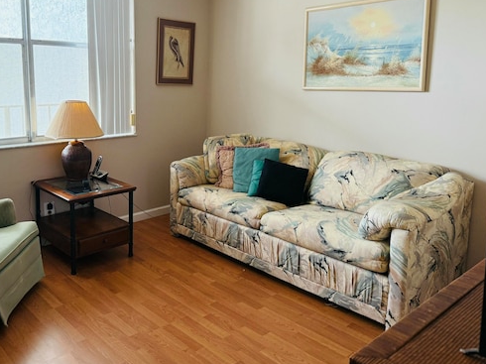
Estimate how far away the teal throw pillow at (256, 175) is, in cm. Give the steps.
Endpoints: (259, 159), (251, 196)
Physical size ≈ 31.9 cm
Size in pixels = sqrt((259 - 251)^2 + (196 - 159)^2) = 38 px
Focal length ≈ 430 px
Distance = focal length * physical size / size in pixels = 430 * 31.9 / 38 = 361.0 cm
